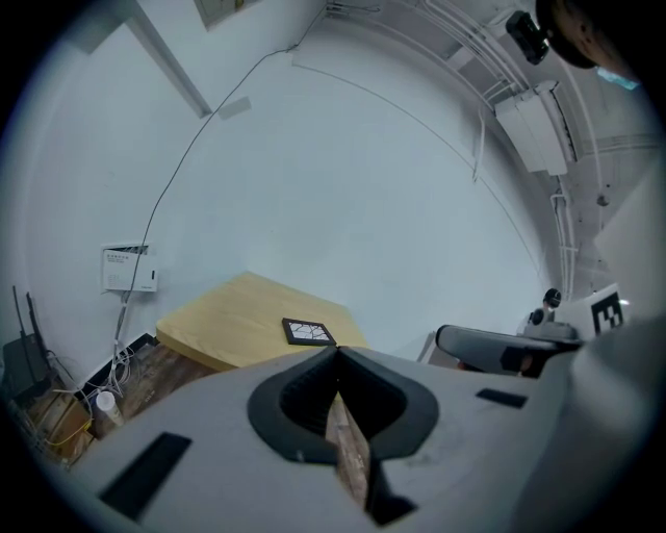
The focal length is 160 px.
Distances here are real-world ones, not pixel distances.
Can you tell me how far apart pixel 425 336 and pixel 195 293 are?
5.289 ft

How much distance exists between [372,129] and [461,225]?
0.933 meters

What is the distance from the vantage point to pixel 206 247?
71.0 cm

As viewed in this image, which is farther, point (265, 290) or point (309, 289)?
point (309, 289)

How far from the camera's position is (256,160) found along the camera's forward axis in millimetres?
690

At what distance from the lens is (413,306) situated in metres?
1.004

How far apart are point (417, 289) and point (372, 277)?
366 millimetres

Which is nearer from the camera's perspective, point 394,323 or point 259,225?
point 259,225

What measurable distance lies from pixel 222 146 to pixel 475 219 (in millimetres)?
1843

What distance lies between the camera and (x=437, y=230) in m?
0.950

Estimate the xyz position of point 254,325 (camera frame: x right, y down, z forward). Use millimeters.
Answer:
(-221, 164, 390)

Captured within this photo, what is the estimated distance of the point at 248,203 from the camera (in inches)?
28.41

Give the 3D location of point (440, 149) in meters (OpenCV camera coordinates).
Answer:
(0.779, -0.861, 0.866)

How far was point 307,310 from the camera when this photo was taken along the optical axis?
633mm

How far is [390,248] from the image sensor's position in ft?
2.962

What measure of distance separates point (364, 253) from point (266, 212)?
1.876ft

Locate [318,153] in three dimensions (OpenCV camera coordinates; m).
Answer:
(-0.086, -0.612, 0.744)

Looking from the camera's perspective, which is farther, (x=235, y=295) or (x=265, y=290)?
(x=265, y=290)

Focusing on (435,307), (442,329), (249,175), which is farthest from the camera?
(435,307)

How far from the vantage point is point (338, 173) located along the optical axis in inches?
30.74

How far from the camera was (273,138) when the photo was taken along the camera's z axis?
26.94 inches

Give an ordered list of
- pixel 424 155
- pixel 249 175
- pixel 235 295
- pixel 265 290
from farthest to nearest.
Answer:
pixel 424 155
pixel 249 175
pixel 265 290
pixel 235 295

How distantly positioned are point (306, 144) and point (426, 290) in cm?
119.1
